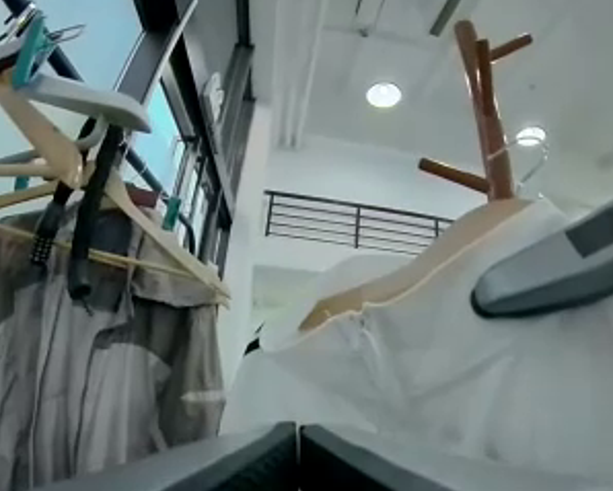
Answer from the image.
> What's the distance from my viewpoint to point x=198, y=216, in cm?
It's roughly 244.3 cm from the lens.
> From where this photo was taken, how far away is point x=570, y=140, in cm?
Roughly 473.4 cm from the viewpoint.
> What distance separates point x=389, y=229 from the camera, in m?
I'd say 5.088 m.
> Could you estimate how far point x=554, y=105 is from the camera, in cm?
Point x=554, y=105 sits about 418.2 cm away.
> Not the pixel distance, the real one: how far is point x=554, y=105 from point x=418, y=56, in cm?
About 253.8 cm apart.
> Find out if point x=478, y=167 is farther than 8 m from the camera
no
